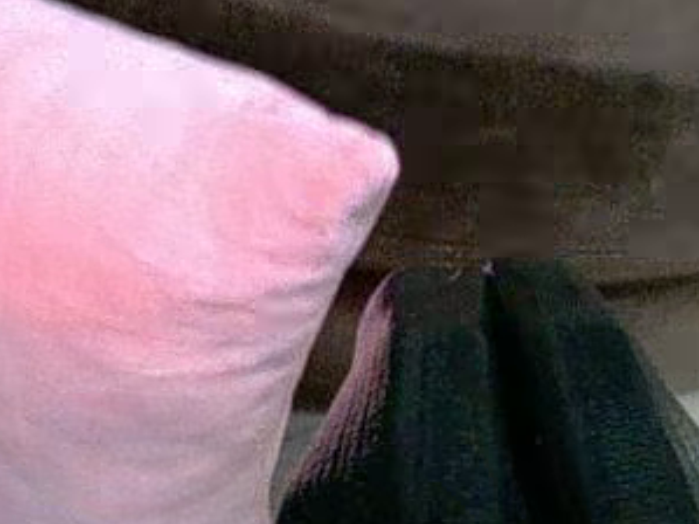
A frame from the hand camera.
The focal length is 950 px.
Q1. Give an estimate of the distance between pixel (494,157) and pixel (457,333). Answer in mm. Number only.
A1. 287

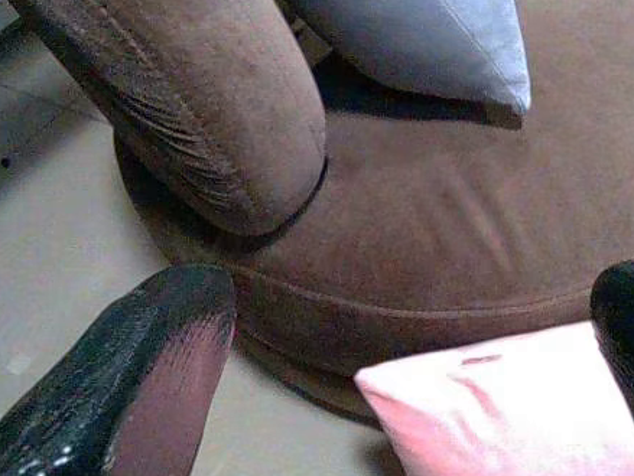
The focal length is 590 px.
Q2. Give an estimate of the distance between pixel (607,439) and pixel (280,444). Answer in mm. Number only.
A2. 451

